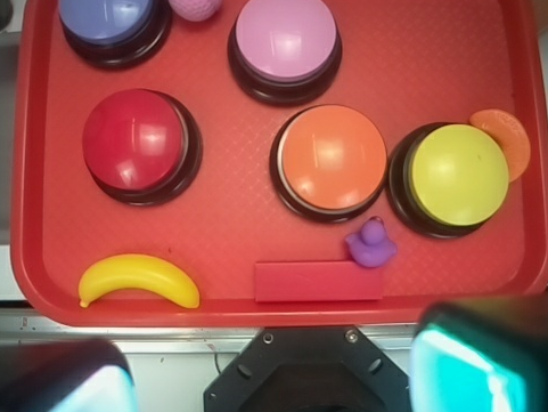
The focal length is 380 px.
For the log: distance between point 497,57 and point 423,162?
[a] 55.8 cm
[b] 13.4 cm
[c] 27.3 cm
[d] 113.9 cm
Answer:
b
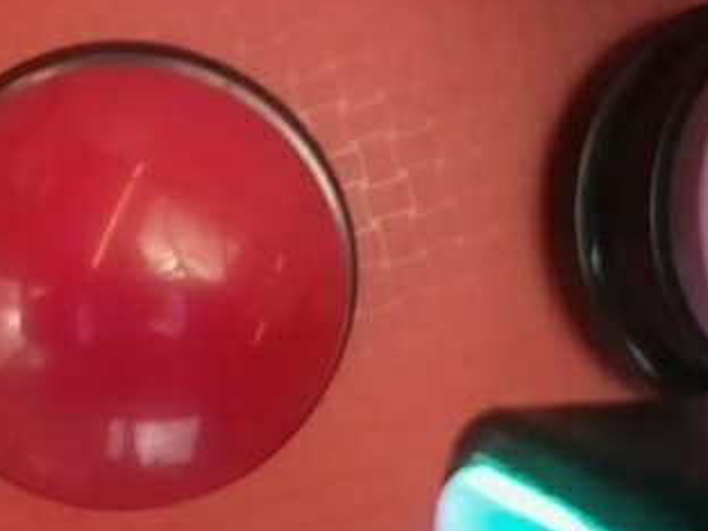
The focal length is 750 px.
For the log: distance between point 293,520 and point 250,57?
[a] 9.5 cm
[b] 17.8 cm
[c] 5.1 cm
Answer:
a
